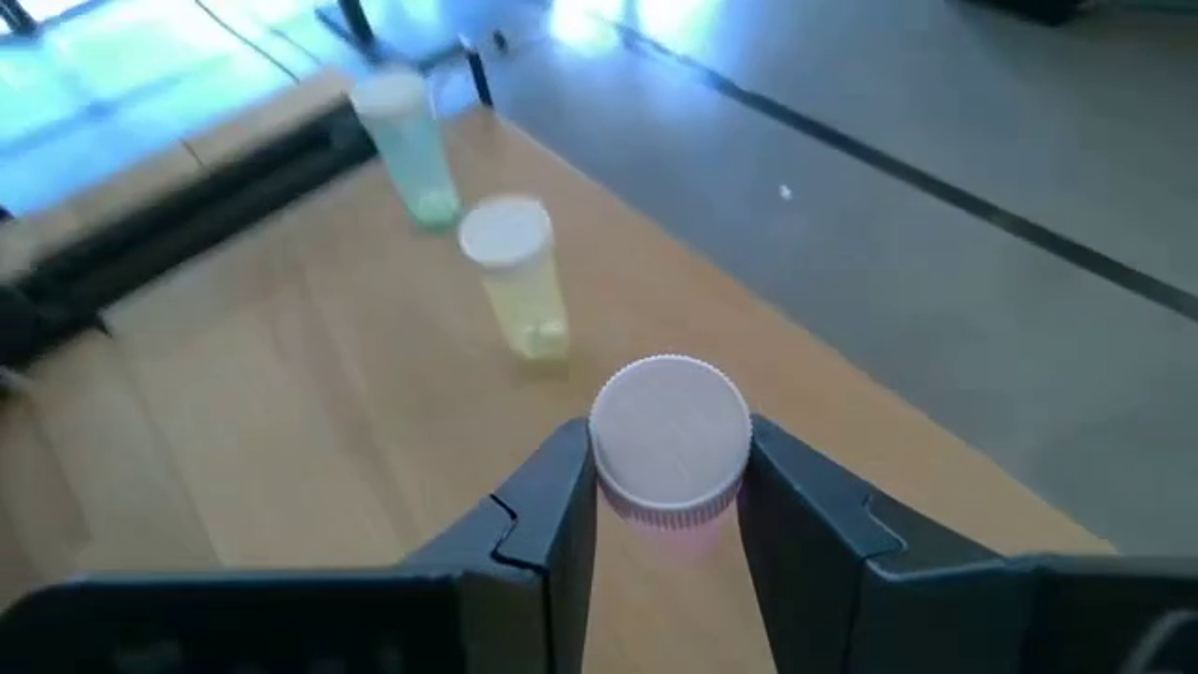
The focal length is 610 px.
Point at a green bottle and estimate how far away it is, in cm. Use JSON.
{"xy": [407, 152], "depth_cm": 23.2}
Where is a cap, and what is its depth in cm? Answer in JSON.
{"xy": [667, 510], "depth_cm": 9.3}
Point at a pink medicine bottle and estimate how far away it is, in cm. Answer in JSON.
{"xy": [669, 450], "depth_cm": 9.7}
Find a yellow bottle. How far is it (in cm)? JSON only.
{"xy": [515, 281], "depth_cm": 17.9}
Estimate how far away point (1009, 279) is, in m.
1.317
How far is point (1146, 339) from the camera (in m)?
1.202
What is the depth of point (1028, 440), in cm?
109.3
